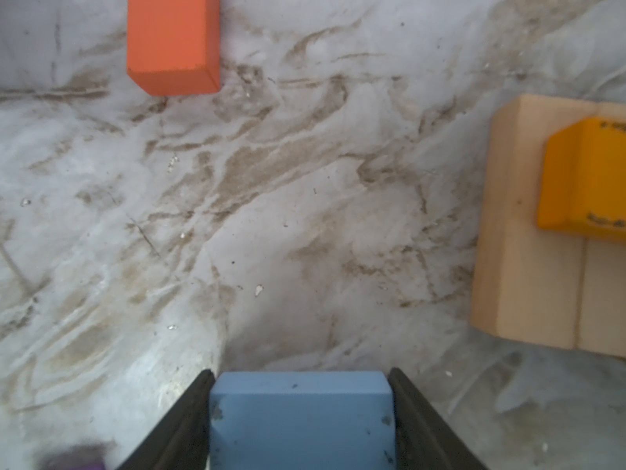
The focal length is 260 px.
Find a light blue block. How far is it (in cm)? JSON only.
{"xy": [287, 420], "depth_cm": 8.3}
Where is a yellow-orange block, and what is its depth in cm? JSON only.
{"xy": [610, 196], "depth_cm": 7.0}
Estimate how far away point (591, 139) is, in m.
0.071
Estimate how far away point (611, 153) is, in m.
0.070
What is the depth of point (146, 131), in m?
0.108
